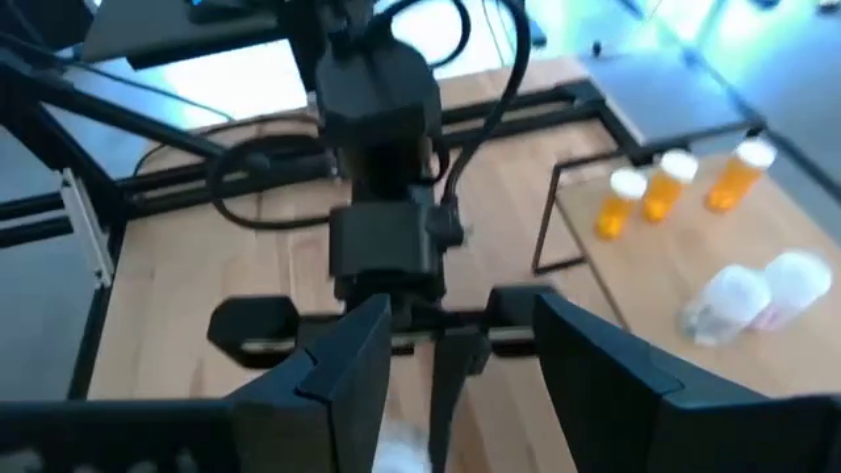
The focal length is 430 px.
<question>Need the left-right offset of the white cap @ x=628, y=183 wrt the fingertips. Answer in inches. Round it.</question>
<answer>right by 6 in</answer>
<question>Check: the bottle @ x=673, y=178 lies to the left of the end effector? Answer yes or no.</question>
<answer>no</answer>
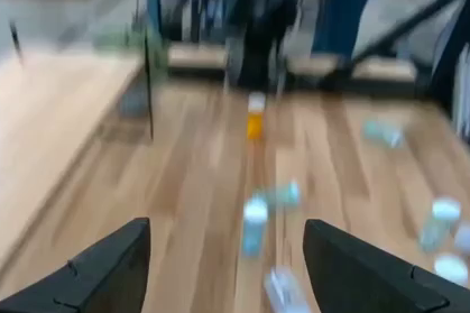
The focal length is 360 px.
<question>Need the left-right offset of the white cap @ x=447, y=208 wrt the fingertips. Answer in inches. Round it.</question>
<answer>right by 10 in</answer>
